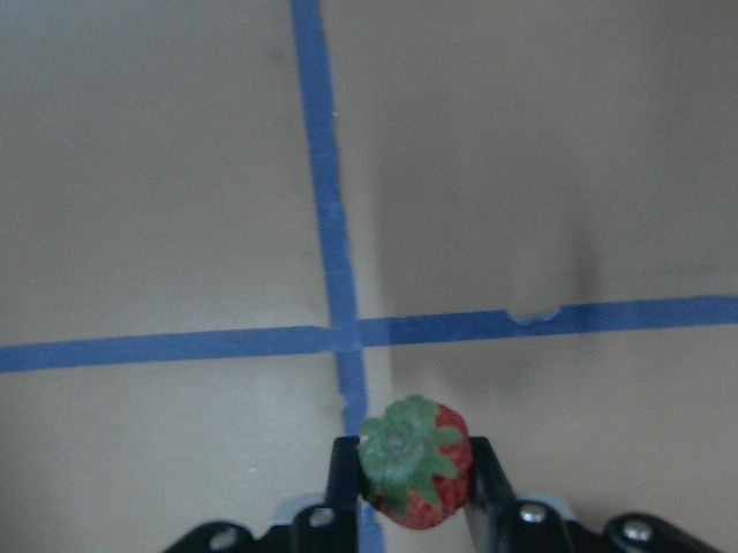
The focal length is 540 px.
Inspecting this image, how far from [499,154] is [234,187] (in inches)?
3.34

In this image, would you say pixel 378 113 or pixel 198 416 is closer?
pixel 378 113

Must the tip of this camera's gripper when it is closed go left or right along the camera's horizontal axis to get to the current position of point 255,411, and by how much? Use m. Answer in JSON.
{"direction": "left", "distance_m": 0.053}

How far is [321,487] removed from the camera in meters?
0.195

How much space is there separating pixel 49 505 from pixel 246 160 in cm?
15.5

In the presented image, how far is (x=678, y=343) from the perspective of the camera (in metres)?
0.174

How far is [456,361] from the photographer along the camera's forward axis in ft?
0.592

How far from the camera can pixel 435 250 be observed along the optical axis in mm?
173

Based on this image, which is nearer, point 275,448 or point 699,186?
point 699,186

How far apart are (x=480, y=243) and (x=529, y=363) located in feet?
0.145

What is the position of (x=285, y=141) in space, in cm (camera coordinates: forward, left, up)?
(16.9, 2.7, 4.3)

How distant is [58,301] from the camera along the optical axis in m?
0.187

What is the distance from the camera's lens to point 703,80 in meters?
0.156

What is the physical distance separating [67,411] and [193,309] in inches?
2.54

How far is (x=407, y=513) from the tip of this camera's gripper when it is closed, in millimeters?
27

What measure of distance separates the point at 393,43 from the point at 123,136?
0.091 meters

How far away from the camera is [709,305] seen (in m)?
0.170

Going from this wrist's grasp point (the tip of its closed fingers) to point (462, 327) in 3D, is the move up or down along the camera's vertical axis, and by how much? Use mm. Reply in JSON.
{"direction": "up", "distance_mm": 41}

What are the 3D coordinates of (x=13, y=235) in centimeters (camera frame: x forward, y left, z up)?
(18.3, 12.2, 1.5)

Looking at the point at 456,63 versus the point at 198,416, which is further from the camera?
the point at 198,416

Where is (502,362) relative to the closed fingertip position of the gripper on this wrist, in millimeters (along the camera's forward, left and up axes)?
(19, -32, 30)

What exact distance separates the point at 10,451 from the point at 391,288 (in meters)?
0.158

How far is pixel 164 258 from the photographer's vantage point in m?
0.180

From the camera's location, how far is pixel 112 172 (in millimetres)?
175

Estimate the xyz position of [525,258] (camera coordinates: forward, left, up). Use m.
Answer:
(0.172, -0.050, 0.006)
